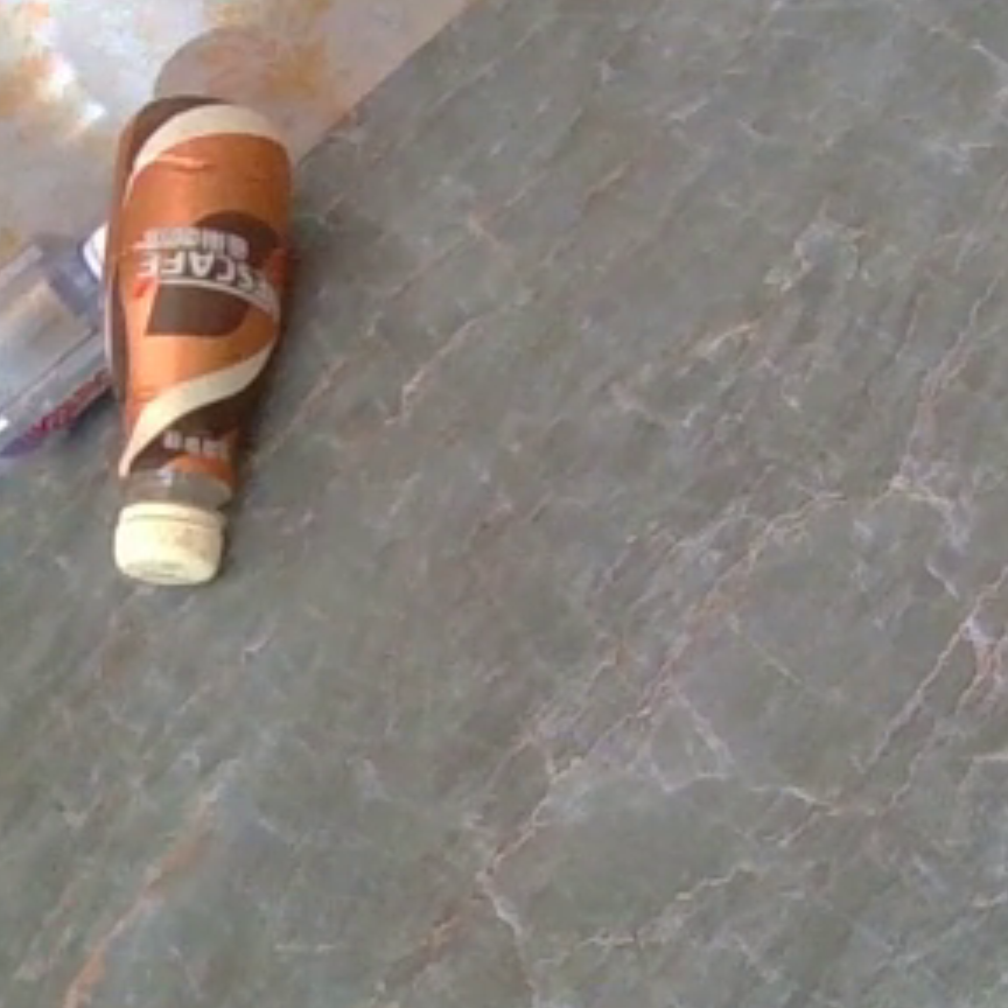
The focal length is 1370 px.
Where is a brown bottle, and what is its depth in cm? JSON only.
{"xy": [194, 313], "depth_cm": 44.4}
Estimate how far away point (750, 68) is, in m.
0.42
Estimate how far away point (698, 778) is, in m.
0.33
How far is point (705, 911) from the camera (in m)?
0.32
